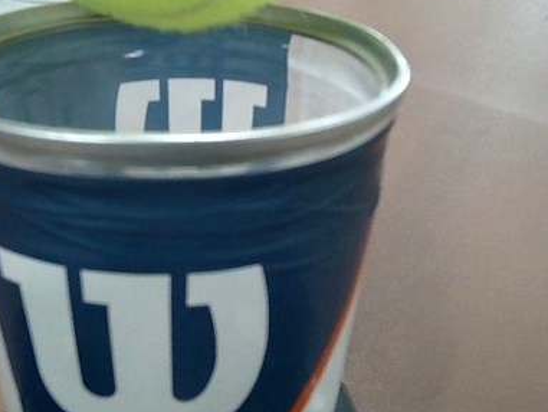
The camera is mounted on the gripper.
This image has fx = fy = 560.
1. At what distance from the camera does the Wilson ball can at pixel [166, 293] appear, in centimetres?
It's about 9.1 centimetres away.
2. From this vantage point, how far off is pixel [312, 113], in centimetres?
Somewhere near 13.6 centimetres.
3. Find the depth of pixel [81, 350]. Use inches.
Approximately 3.8 inches.
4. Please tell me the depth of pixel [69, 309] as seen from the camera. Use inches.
Approximately 3.6 inches.
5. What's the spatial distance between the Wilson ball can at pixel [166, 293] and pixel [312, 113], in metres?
Just about 0.065 metres.
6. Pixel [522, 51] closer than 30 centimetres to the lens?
Nope.
